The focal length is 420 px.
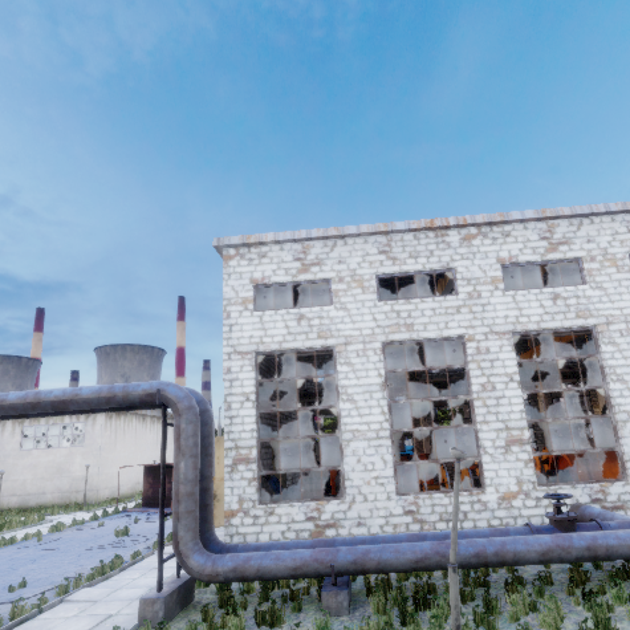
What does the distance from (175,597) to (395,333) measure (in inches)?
389

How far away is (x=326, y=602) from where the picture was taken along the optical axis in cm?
864

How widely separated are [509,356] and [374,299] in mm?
5041

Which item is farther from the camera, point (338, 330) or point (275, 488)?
point (275, 488)

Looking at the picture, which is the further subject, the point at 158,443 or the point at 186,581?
the point at 158,443

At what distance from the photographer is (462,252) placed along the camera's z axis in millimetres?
15370

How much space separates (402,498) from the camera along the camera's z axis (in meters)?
13.1

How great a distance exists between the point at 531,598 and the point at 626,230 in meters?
13.0

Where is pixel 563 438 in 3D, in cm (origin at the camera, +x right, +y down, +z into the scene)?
(1883, 939, 3054)

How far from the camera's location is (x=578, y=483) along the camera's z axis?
1278 centimetres

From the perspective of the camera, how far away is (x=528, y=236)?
15.3 m

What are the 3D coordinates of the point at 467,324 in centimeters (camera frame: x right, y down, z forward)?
(537, 36, 1456)

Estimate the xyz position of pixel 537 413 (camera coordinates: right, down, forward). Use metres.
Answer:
(16.70, 7.39, 30.37)

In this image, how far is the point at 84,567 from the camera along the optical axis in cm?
1474

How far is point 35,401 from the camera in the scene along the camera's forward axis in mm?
10682

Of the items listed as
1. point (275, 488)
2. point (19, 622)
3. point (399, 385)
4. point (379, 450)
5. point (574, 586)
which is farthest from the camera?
point (399, 385)

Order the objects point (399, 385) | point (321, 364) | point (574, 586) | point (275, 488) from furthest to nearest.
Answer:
point (321, 364) > point (399, 385) > point (275, 488) > point (574, 586)

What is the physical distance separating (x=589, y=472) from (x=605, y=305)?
6437 mm

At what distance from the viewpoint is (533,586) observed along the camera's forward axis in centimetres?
858

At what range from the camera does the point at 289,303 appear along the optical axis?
77.9 ft

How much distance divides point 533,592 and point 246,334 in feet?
36.7

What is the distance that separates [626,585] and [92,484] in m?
37.5
